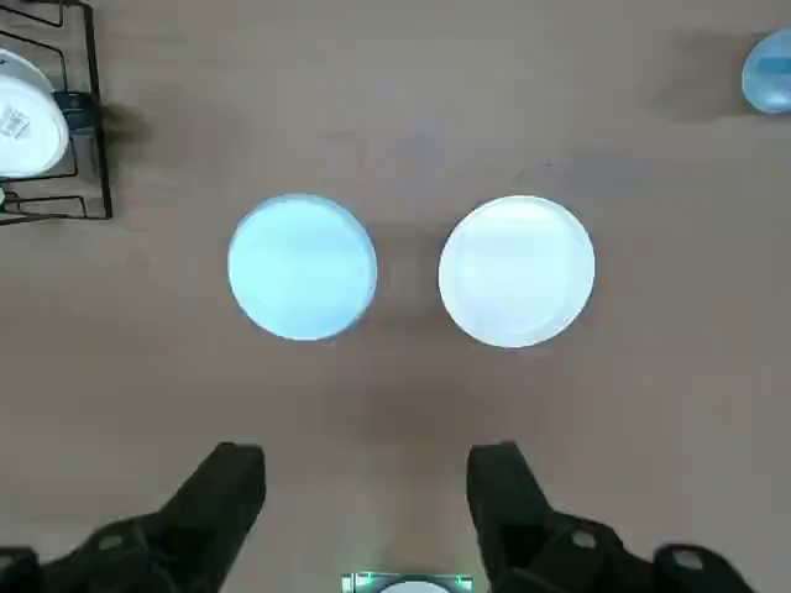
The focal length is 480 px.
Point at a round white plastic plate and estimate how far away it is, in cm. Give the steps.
Pixel: (517, 264)
Opposite edges: (461, 327), (572, 215)
Size in the image = √((572 − 461)² + (327 − 215)²) = 158 px
True size ≈ 18.5 cm
Distance = focal length × true size / size in the image = 480 × 18.5 / 158 = 56.2 cm
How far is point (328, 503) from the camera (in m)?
0.684
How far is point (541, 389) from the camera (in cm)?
62.7
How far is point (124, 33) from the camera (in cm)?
51.1
